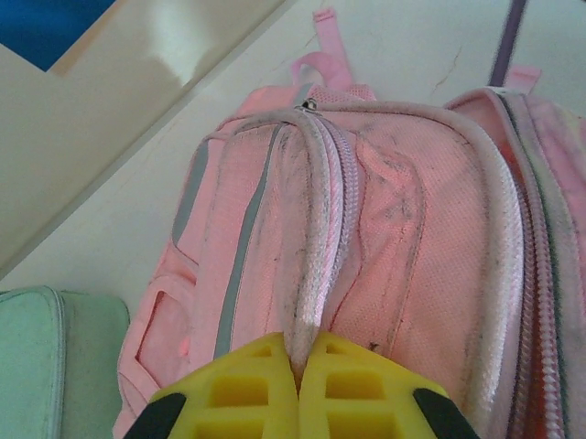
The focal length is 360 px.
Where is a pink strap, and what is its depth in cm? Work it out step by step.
Position in the image: (522, 78)
Endpoints: (507, 72), (536, 82)
Apparent span = √((536 - 507)² + (82 - 72)²) = 31 px
Physical span ≈ 2.7 cm
Depth = focal length · physical span / apparent span = 360 · 2.7 / 31 = 31.4 cm
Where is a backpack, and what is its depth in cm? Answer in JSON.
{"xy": [406, 229], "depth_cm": 10.8}
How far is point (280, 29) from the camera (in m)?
0.473
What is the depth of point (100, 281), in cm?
46.5
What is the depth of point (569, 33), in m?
0.324
